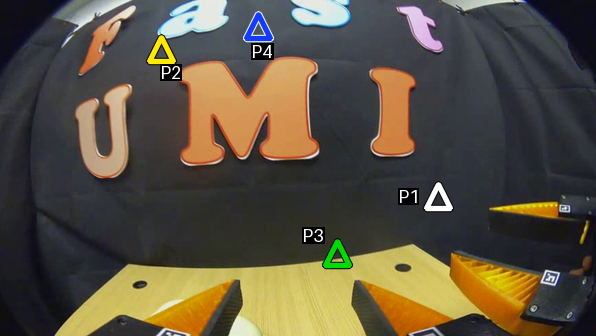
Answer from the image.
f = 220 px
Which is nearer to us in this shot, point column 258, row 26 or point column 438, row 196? That's point column 258, row 26.
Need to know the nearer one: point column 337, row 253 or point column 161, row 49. Point column 161, row 49 is in front.
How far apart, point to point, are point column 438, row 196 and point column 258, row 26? 0.878 m or so.
